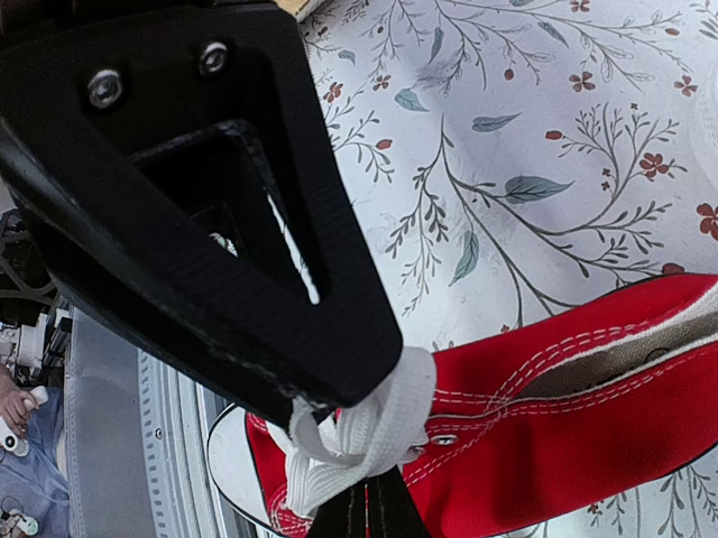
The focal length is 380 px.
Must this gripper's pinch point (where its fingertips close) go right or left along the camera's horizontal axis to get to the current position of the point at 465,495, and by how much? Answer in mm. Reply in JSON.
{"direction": "right", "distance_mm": 34}

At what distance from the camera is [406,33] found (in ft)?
0.784

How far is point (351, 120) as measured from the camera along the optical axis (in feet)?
0.802

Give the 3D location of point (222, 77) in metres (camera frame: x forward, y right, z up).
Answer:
(0.065, -0.027, 0.037)

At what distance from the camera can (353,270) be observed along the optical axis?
0.063m

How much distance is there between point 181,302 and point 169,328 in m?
0.027

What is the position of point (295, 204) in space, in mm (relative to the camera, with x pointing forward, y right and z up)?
(66, -12, 11)

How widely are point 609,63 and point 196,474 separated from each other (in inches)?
14.81

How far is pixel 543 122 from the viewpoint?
6.37 inches

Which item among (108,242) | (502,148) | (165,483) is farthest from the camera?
(165,483)

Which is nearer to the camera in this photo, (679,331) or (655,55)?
(679,331)

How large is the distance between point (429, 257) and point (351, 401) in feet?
0.439

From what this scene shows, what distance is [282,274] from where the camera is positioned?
0.295 ft

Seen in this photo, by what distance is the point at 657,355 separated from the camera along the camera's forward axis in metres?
0.073

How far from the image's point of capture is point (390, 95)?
23.0 cm

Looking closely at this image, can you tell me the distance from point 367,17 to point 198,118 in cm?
27.7

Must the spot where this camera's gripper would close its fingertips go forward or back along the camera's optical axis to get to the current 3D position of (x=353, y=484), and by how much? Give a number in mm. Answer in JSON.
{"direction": "back", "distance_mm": 20}

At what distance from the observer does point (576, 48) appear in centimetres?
15.8

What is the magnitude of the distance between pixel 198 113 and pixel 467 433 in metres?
0.113

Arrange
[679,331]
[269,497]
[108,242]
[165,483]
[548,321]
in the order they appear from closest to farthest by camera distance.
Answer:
[108,242]
[679,331]
[548,321]
[269,497]
[165,483]

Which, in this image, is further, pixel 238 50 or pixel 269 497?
pixel 269 497

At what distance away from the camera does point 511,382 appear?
89 mm

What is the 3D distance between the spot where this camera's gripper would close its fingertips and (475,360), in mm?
40

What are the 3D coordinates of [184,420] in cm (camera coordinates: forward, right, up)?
(27.1, -14.3, -12.6)

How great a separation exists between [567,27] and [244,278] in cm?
22.0

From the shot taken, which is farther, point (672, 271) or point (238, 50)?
point (672, 271)

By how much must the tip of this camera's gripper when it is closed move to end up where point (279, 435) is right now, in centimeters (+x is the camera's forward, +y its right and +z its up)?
(5.1, -3.5, -1.7)
